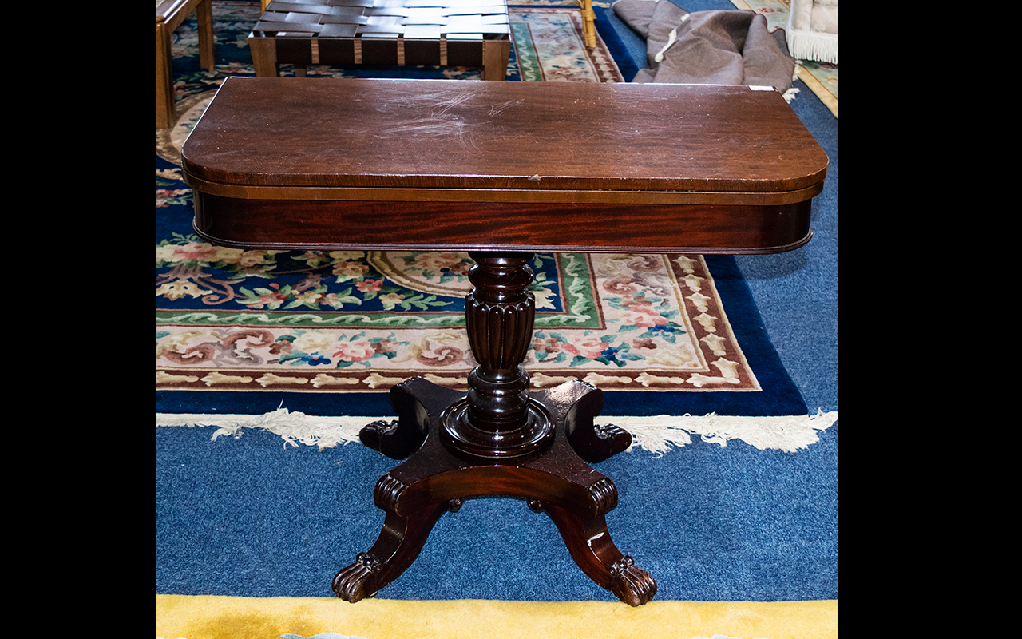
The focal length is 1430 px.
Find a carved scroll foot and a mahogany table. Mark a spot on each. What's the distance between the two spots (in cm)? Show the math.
Carved scroll foot: at (602, 556), depth ≈ 231.1 cm
Mahogany table: at (499, 216), depth ≈ 198.8 cm
Offset in the image plane ≈ 55.1 cm
Depth offset = 231.1 - 198.8 = 32.3 cm
Straight-line distance = sqrt(offset in the image plane^2 + depth offset^2) = sqrt(55.1^2 + 32.3^2) = 63.9 cm
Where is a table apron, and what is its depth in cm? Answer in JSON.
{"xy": [501, 227], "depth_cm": 199.8}
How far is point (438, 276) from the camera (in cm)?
327.5
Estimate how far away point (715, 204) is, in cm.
197.1
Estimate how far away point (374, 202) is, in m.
1.969
